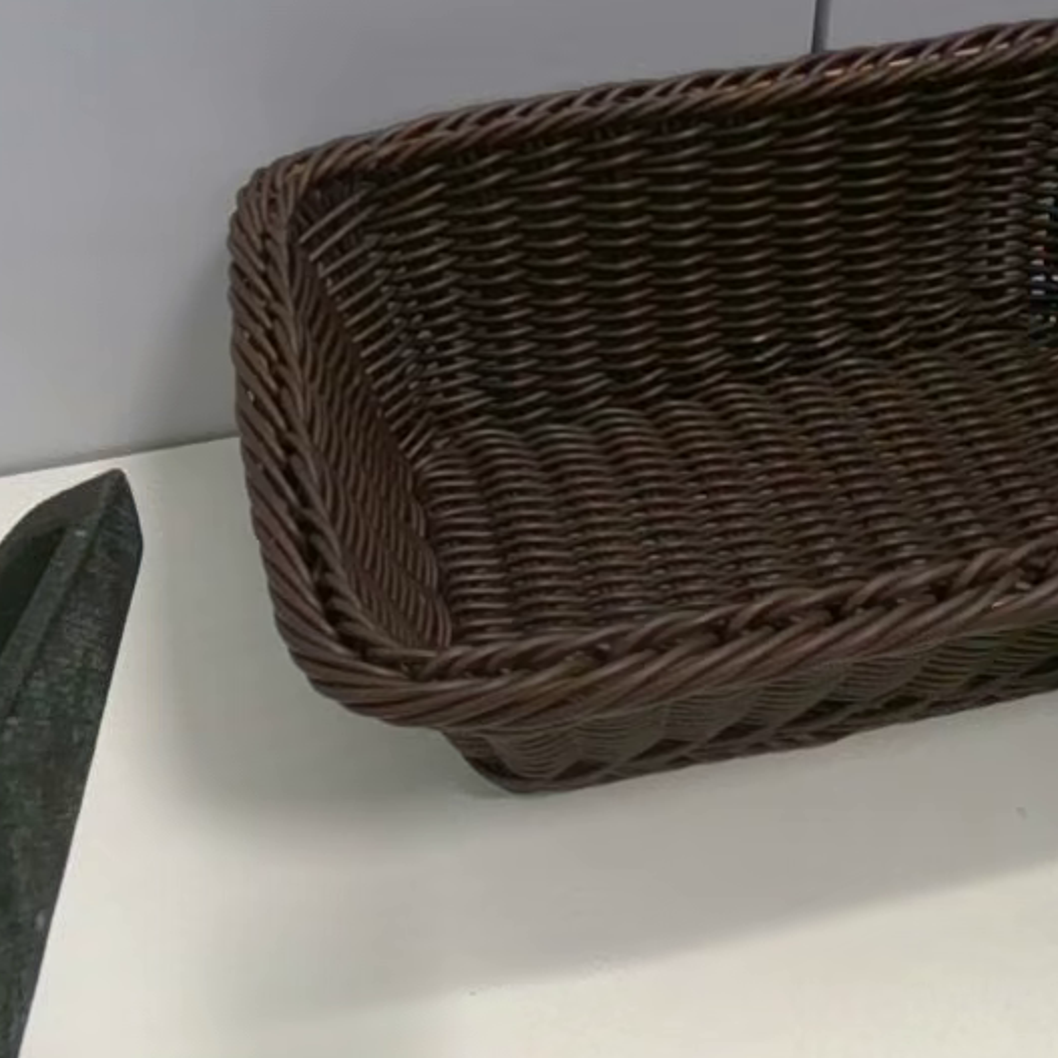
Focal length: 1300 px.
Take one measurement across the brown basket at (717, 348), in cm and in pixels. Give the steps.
True span ≈ 18.8 cm
Edges: (867, 51), (984, 701)
Span in pixels = √((984 − 867)² + (701 − 51)²) = 660 px
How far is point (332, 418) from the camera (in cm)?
33.8
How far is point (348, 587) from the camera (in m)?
0.266
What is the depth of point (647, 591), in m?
0.371
